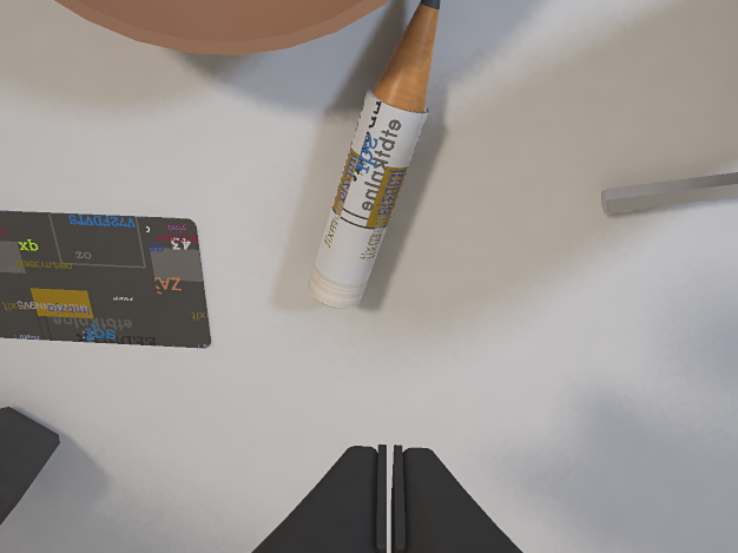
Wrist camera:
Query: quick q: the marker located at column 376, row 164 under 0.42 m from the cam? True or false?
Result: True.
Query: Give me the range from the camera to point column 199, row 179. No need to be exact. Answer in a sentence.
Result: The distance from the camera to point column 199, row 179 is 0.21 m.
Query: Between the marker located at column 376, row 164 and the card located at column 99, row 280, how far is it? No need to be exact. Answer in a sentence.
Result: Between the card located at column 99, row 280 and the marker located at column 376, row 164, the distance is 0.12 m.
Query: Give me the range from the camera to the card located at column 99, row 280. No need to be exact. Answer in a sentence.
Result: Relative to the camera, the card located at column 99, row 280 sits at a depth of 0.23 m.
